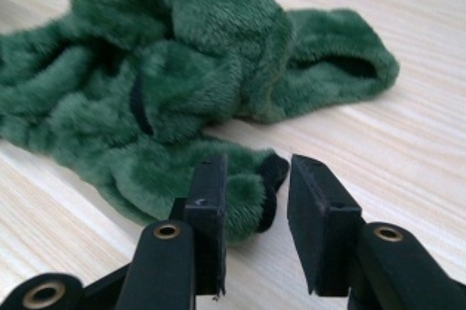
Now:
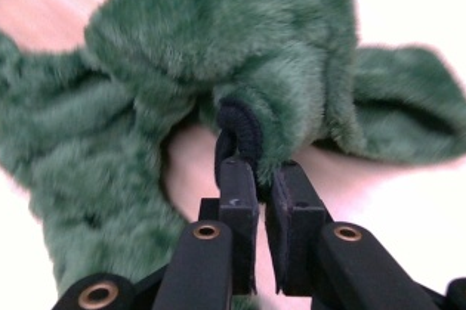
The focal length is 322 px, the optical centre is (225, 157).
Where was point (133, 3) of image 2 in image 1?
out of view
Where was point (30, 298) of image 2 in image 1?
out of view
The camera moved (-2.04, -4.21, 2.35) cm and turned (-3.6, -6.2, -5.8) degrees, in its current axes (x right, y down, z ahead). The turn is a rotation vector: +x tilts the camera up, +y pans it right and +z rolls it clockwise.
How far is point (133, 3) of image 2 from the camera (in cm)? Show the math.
Same point in image 1: out of view, so can't triangulate
Depth ~ 10.6 cm
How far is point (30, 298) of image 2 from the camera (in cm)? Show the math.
Same point in image 1: out of view, so can't triangulate
Depth ~ 14.5 cm
